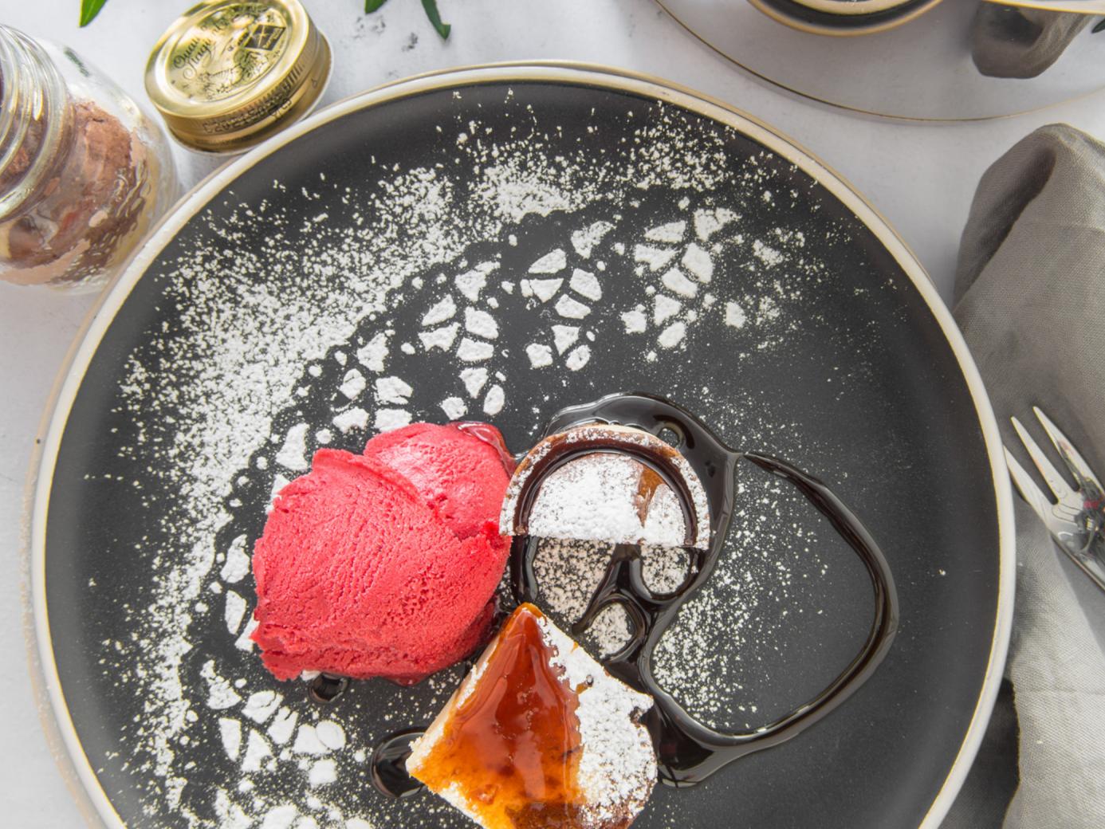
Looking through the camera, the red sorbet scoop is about 276 millimetres away.
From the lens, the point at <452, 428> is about 297 millimetres away.
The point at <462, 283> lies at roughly 302 millimetres from the camera.
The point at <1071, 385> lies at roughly 284 millimetres from the camera.
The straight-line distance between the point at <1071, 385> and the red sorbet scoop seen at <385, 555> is 193 millimetres.
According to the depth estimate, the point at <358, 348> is 300 millimetres from the camera.
